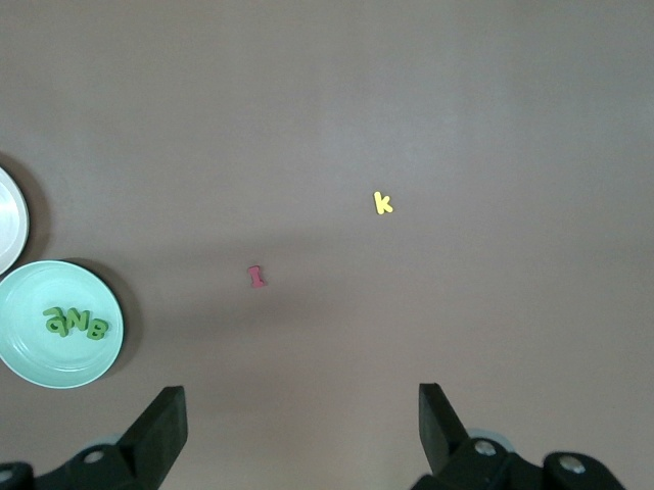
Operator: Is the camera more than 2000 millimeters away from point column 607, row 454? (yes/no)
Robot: no
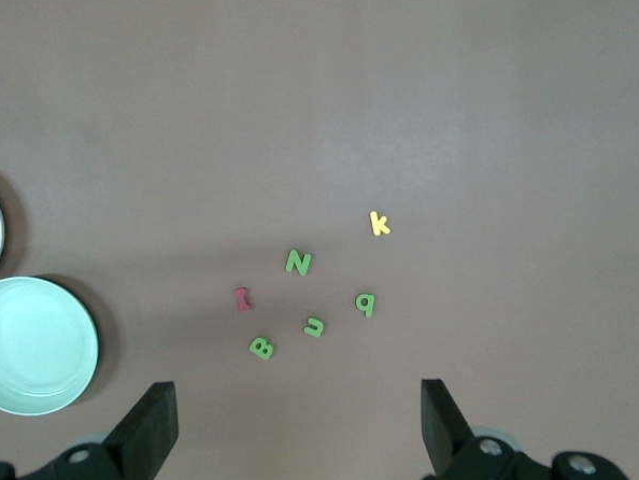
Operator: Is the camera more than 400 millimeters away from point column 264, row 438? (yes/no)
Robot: yes
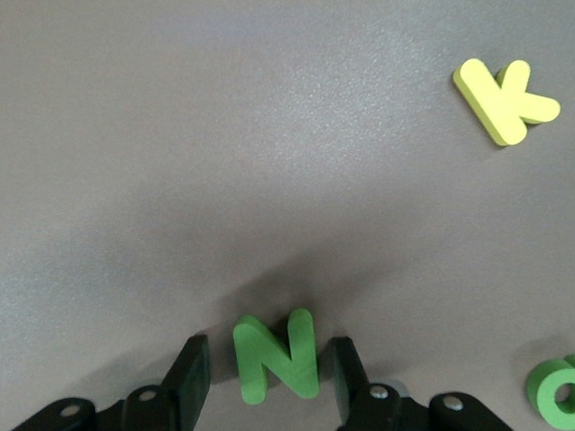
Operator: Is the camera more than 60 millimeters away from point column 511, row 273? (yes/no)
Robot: yes
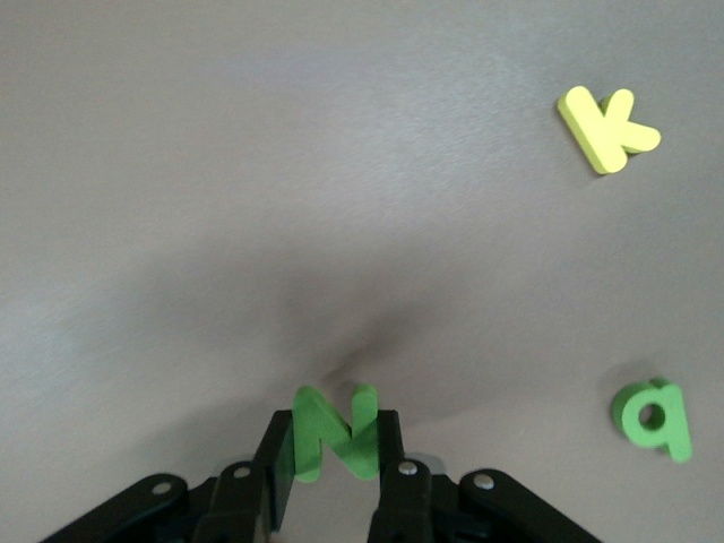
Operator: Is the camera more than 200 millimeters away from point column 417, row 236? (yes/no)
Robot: no
